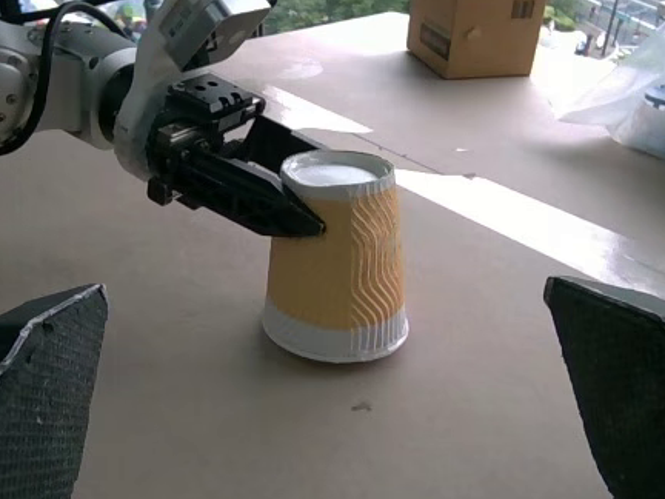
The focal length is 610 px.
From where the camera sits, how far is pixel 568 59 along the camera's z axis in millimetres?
702

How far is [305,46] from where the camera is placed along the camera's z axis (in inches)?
29.33

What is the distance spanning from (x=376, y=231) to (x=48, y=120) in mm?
188

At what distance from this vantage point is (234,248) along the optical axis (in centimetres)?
36.8

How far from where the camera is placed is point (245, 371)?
28.4 cm

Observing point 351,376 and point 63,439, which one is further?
point 351,376

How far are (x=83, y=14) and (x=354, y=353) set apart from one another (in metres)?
0.252

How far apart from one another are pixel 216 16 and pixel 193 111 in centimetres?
4.6

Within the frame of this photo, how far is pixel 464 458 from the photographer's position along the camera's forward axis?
24.9 centimetres

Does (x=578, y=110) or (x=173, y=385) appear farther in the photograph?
(x=578, y=110)

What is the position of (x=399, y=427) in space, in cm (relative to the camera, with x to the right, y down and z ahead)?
(2.8, 7.5, 26.1)

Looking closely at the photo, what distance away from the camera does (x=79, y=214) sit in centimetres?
39.7

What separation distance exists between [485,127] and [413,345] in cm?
29.5

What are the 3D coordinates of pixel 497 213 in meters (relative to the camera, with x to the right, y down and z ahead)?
(0.108, -0.024, 0.412)

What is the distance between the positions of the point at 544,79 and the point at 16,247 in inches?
20.97

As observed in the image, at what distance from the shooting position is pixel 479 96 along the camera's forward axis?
601mm

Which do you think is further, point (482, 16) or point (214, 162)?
point (482, 16)

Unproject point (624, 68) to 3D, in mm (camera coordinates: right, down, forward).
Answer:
(225, -141, 488)

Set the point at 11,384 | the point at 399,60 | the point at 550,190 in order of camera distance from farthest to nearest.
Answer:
the point at 399,60 > the point at 550,190 > the point at 11,384

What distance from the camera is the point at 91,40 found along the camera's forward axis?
1.011 ft

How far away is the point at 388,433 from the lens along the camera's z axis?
258 mm

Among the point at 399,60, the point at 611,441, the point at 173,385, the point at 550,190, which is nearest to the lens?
the point at 611,441

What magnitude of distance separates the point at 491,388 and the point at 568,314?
0.191 metres
